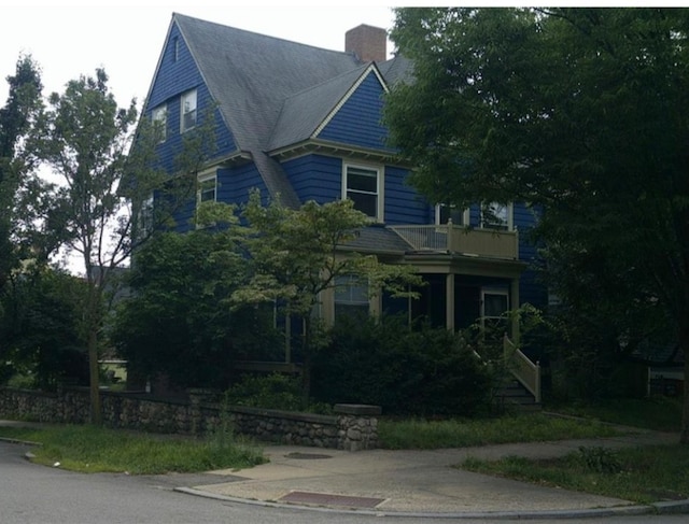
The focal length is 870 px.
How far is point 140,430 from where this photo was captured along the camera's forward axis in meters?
21.0

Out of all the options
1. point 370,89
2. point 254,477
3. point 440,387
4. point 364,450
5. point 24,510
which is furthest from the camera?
point 370,89

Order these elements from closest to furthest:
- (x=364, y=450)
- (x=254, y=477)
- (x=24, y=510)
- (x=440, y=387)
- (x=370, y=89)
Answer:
1. (x=24, y=510)
2. (x=254, y=477)
3. (x=364, y=450)
4. (x=440, y=387)
5. (x=370, y=89)

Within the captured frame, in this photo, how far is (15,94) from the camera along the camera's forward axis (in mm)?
23266

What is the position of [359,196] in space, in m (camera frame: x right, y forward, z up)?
(0.41, 24.44, 1.85)

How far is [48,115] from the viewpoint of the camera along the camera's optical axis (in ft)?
62.3

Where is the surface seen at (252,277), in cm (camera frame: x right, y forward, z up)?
(-213, 2006, -35)

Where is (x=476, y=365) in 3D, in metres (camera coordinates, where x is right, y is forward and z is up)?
(3.04, 20.00, -2.38)

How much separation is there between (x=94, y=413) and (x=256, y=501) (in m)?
10.3

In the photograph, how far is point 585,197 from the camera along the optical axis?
46.4 ft

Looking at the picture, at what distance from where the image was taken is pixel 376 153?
2442cm

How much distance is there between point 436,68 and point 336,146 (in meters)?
9.55

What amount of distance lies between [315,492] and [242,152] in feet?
46.7

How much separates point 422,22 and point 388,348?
7.78 meters

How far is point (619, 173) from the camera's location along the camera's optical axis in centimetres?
1354

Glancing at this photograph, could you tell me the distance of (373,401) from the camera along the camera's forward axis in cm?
1959

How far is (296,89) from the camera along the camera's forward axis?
1143 inches

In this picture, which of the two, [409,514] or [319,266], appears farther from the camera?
[319,266]

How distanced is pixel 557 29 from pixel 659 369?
17549mm

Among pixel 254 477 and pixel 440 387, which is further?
pixel 440 387

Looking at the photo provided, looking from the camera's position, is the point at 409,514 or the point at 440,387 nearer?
the point at 409,514

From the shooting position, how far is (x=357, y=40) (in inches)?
1321

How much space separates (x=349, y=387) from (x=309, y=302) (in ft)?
8.17
